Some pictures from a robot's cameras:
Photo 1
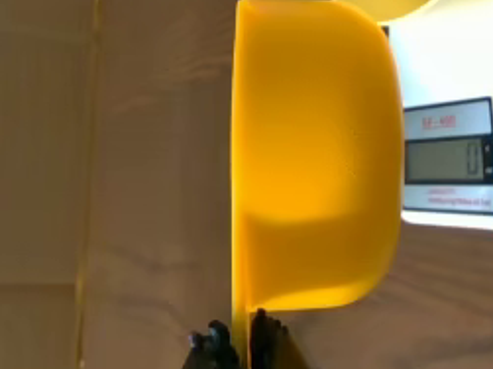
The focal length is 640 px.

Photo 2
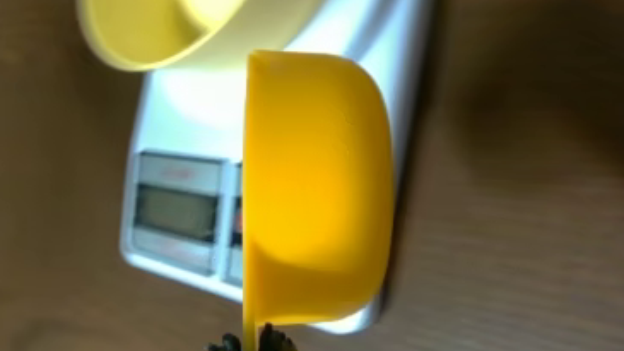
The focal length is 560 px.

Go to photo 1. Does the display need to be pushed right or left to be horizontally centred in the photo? left
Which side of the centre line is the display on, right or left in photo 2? left
